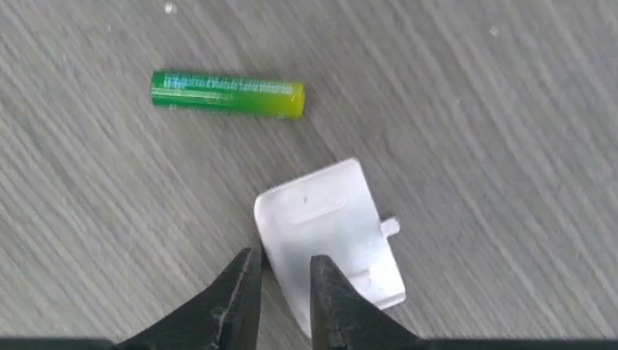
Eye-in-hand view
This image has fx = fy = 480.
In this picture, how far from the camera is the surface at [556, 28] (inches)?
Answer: 5.8 in.
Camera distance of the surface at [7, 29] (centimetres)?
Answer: 13.9 cm.
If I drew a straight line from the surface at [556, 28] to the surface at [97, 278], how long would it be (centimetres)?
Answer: 16.0 cm.
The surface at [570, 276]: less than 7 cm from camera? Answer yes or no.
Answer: No.
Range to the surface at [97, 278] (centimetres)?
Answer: 15.0 cm.
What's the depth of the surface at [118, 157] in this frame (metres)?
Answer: 0.145 m.
